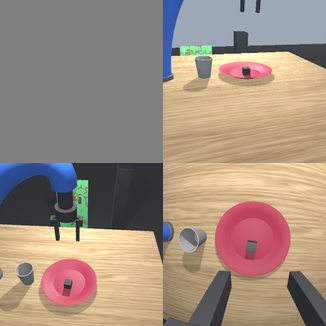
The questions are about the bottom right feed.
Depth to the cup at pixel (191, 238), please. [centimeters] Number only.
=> 39.3
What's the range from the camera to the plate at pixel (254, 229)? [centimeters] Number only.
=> 38.8
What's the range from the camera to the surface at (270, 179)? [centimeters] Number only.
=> 35.2
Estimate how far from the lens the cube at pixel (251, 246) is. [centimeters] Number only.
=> 36.7
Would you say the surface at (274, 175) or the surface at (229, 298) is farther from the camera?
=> surface at (229, 298)
